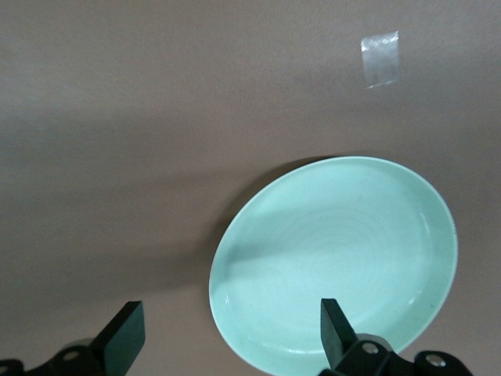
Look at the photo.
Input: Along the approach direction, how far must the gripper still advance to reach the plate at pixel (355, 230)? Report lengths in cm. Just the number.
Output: 6.8
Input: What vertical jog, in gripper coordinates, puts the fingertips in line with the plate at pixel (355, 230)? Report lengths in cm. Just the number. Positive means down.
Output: -2.7
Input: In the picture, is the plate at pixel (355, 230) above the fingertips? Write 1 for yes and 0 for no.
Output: 1
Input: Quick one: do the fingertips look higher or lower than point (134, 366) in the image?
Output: higher
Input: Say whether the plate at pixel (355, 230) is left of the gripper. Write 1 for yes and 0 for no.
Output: 0
